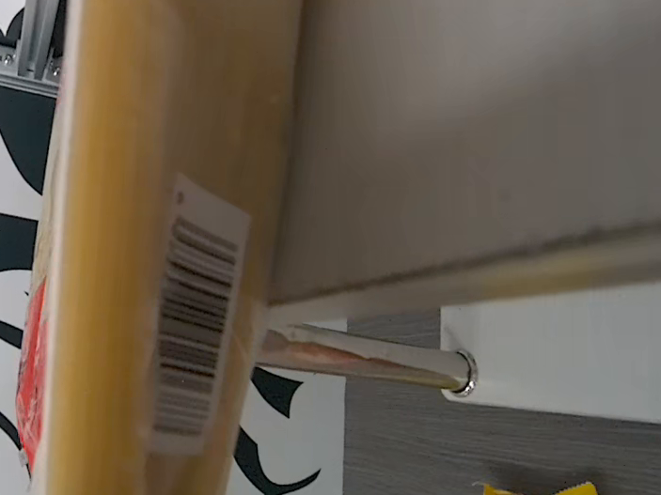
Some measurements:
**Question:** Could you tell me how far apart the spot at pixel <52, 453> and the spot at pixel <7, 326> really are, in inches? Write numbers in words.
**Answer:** twenty-five inches

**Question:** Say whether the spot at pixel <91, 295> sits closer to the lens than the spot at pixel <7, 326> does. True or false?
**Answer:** true

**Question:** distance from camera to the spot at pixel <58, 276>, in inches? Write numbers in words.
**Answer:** three inches

